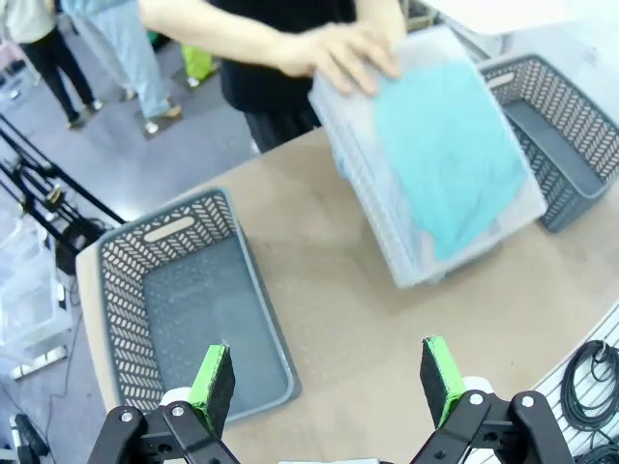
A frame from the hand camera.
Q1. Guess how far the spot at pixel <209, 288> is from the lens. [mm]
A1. 537

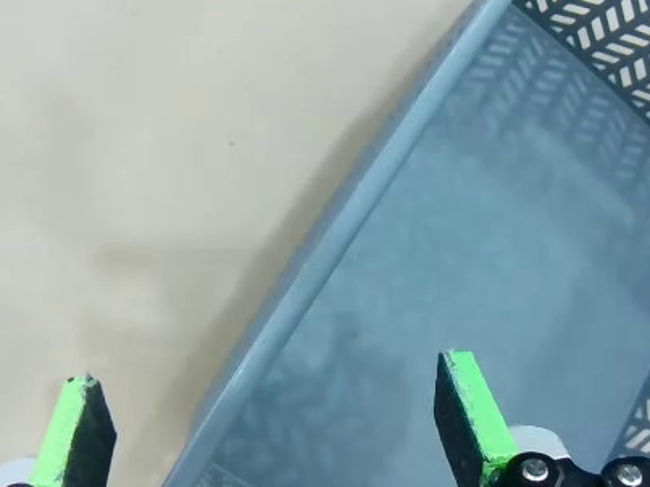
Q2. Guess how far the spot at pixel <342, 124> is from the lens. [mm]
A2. 266

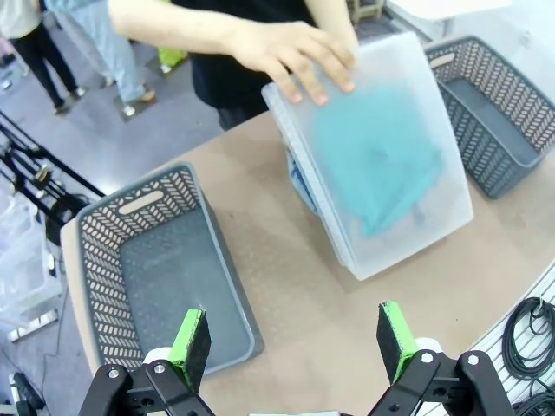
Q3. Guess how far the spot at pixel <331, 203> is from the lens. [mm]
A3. 383

